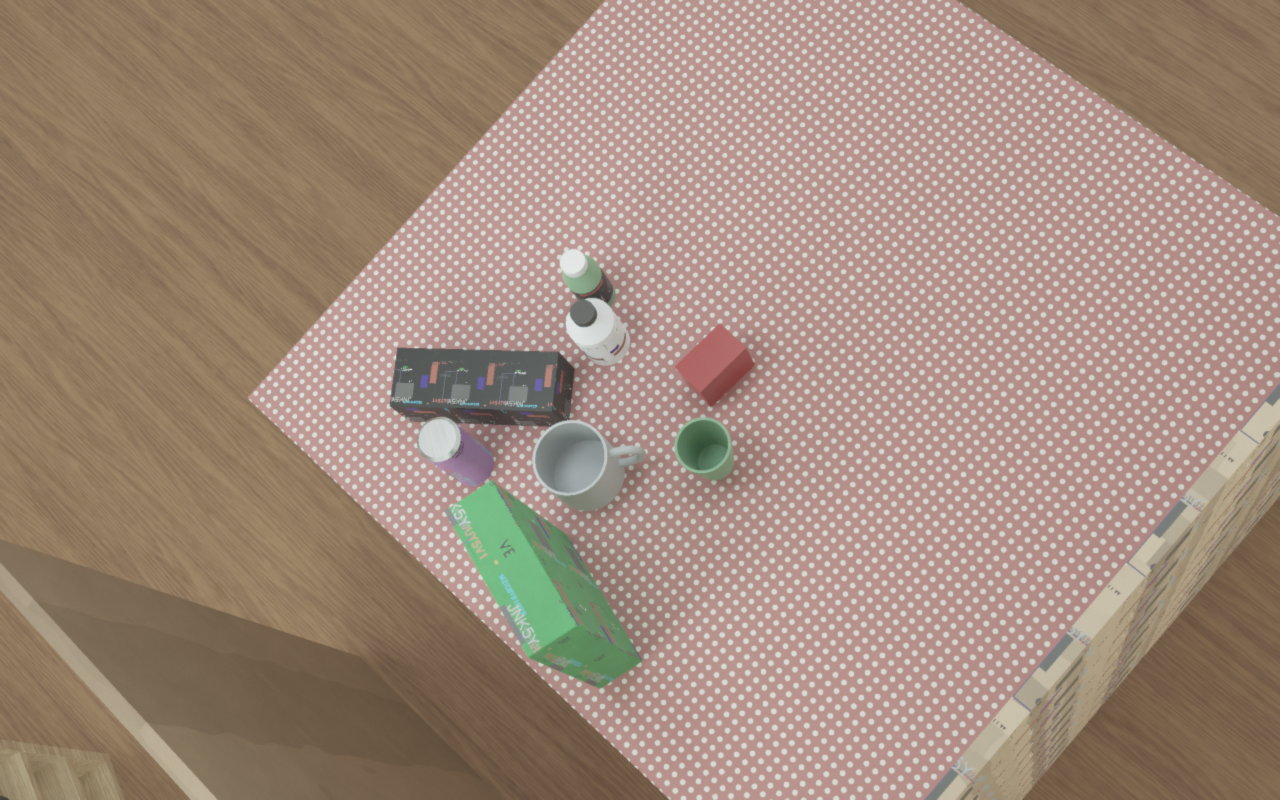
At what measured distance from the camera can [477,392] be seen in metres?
1.984

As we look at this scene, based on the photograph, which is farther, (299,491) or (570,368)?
(299,491)

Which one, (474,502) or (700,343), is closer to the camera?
(474,502)

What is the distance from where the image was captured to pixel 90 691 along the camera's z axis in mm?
3080

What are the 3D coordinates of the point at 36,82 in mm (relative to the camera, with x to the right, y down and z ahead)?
(-1251, -658, 3477)

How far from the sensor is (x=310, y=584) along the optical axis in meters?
3.040

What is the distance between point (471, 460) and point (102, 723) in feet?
4.748

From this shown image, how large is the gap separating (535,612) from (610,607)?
11.59 inches

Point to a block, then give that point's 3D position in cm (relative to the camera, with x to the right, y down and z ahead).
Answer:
(715, 365), at (8.7, -4.0, 193.2)

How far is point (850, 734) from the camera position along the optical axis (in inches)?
72.96

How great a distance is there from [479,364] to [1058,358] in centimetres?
67.3

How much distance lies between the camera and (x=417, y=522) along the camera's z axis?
6.678 ft

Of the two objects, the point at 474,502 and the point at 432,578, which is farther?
the point at 432,578

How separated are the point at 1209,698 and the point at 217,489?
5.848 feet

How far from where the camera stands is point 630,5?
85.10 inches

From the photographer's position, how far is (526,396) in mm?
1969

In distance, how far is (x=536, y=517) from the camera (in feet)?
6.050

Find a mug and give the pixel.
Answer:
(581, 465)

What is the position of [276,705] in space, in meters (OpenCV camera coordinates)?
(-0.487, 0.409, 2.248)
